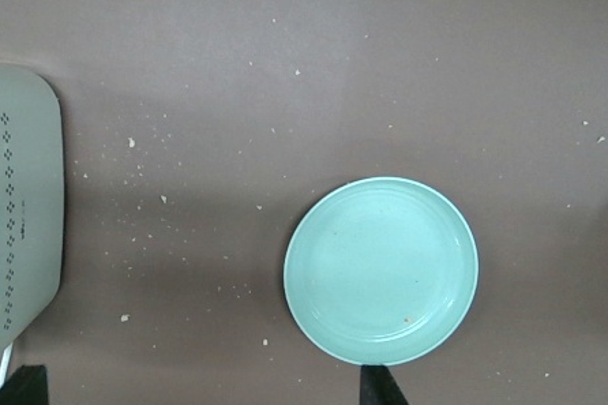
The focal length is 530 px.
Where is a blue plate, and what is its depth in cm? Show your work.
Location: (381, 258)
Edges: (284, 271), (477, 271)
Span in pixels = 477 − 284 = 193 px
True span ≈ 20.0 cm
Depth = focal length × true span / span in pixels = 530 × 20.0 / 193 = 54.9 cm
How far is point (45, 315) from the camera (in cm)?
55.6
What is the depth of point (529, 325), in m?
0.569
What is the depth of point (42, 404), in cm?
14.6
